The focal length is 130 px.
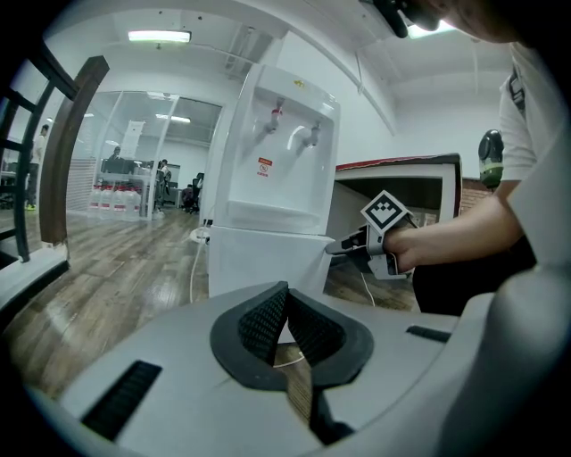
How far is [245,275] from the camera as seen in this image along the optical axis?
0.27 metres

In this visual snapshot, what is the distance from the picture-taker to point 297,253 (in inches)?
11.82

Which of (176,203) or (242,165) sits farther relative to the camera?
(176,203)

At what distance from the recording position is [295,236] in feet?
1.01

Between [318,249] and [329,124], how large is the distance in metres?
0.36

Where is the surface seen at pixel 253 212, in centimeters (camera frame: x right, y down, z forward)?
(-7.0, -2.8, 27.8)

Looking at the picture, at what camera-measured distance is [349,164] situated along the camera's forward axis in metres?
0.63

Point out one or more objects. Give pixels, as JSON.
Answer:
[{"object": "railing", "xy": [58, 161]}]

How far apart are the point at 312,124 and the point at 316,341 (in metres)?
0.45

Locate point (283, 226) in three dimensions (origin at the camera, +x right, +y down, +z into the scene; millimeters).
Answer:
(-9, 0, 316)

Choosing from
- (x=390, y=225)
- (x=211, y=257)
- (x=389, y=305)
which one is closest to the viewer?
(x=390, y=225)

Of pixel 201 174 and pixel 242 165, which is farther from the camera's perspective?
pixel 201 174

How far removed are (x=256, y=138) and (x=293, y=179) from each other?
0.451 ft

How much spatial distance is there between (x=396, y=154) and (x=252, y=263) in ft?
9.58

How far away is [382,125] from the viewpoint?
1.48m

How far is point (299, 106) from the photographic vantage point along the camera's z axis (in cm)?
28.0

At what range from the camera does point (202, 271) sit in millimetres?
741

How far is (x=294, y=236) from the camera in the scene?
0.972ft
